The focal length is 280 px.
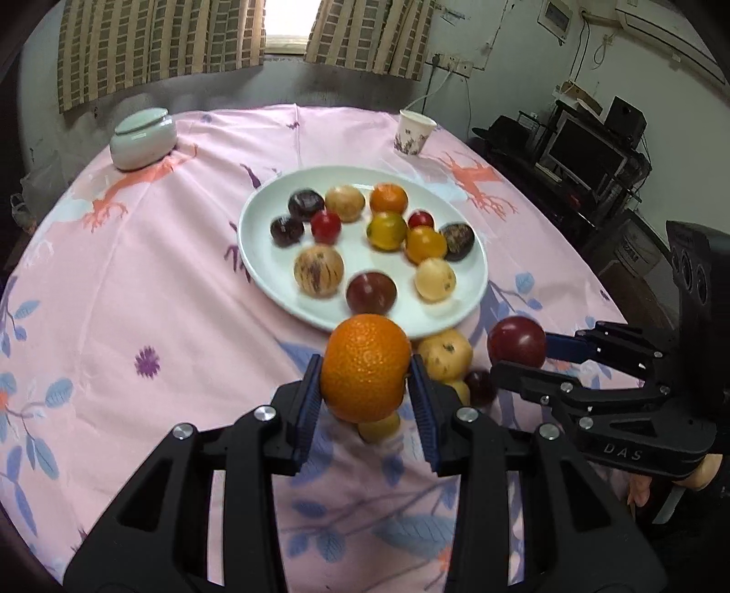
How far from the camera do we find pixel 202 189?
31.3cm

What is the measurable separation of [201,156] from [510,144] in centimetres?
126.8

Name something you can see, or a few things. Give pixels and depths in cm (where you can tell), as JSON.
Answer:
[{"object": "plum", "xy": [517, 341], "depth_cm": 14.3}, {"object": "monitor", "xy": [584, 151], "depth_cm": 98.4}, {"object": "pink flowered cloth", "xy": [137, 274], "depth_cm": 21.2}, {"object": "paper cup", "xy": [413, 132], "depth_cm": 44.7}, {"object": "lidded white jar", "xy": [144, 137]}, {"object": "white plate", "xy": [265, 256], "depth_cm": 24.7}]

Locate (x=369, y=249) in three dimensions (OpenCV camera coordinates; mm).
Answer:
(6, -42, 290)

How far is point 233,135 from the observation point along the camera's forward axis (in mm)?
430

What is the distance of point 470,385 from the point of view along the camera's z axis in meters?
0.194

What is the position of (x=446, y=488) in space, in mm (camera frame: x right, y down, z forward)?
(58, 140, 155)

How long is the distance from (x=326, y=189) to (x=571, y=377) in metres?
0.320

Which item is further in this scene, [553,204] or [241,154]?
[553,204]

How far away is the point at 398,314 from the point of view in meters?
0.244

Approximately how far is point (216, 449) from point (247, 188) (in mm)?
341

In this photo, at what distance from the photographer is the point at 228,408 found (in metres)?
0.165

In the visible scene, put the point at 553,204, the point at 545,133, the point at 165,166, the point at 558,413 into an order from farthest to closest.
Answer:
the point at 545,133, the point at 553,204, the point at 165,166, the point at 558,413

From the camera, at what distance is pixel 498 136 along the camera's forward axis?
3.533 feet

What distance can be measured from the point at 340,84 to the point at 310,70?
0.142 m

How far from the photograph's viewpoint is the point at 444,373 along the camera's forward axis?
0.196 meters

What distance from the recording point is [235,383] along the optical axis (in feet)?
0.584
